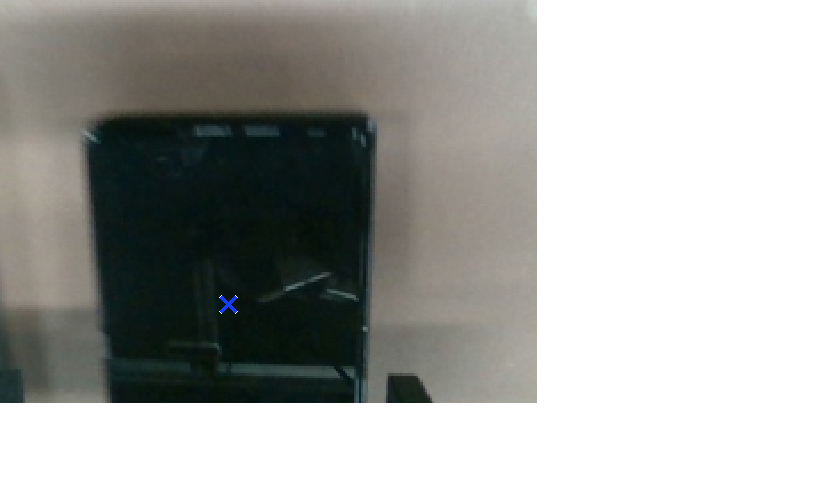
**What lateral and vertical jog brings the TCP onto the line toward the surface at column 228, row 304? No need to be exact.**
right: 0.00 metres, then up: 0.03 metres

